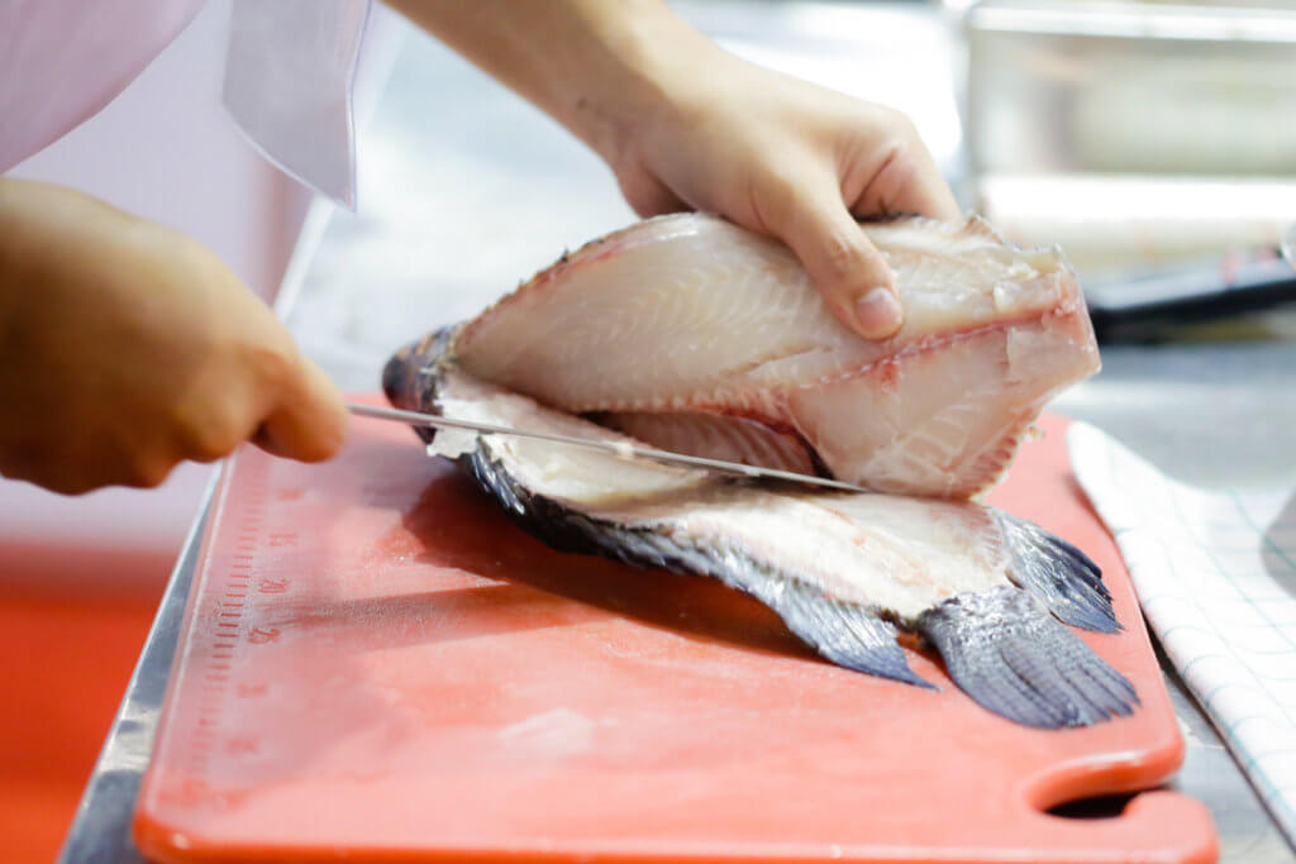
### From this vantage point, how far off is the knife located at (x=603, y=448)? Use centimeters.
75.4 cm.

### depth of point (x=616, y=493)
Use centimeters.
75.5 cm.

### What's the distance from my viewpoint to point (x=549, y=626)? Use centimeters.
69.2 cm.

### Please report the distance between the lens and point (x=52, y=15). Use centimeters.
74.1 cm.

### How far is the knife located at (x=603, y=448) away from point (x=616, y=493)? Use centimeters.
2.0 cm.

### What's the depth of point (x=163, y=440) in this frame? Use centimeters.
57.7 cm.

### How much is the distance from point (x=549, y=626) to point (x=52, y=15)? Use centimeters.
32.4 cm.

